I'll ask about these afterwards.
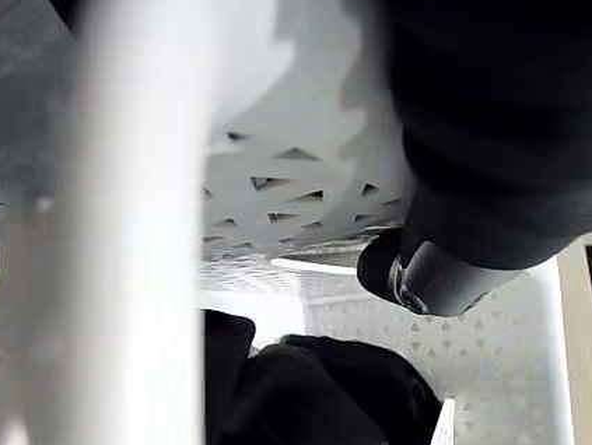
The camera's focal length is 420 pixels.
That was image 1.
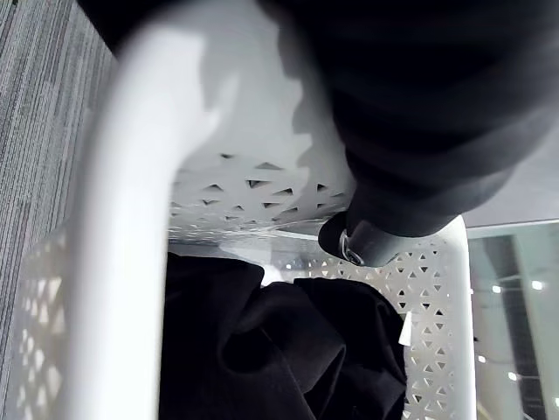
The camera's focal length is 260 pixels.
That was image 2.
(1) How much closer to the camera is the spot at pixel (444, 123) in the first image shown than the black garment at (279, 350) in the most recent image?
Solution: 5.3cm.
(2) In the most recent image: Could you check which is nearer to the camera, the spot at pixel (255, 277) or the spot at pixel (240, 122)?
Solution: The spot at pixel (240, 122).
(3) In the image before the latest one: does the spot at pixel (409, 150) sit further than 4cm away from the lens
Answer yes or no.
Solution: Yes.
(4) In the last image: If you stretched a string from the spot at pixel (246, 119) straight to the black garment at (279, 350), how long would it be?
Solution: Around 9.7cm.
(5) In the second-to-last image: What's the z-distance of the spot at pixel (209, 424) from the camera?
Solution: Around 11.0cm.
